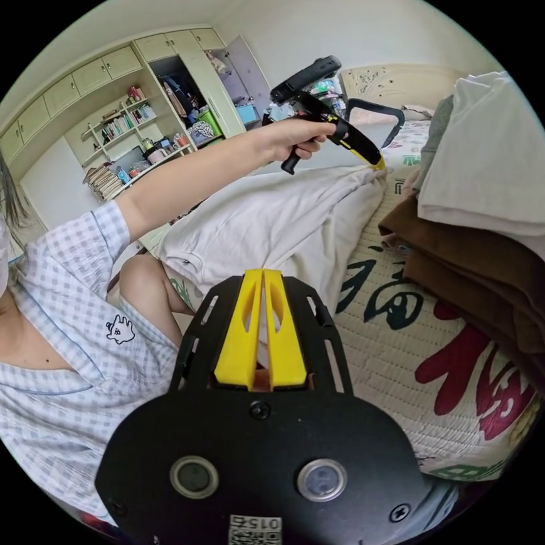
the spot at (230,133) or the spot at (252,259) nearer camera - the spot at (252,259)
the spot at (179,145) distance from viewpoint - 1.744 metres
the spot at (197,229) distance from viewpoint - 0.403 metres
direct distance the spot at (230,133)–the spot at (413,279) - 2.826 metres
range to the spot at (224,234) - 0.334 metres
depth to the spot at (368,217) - 0.261 metres
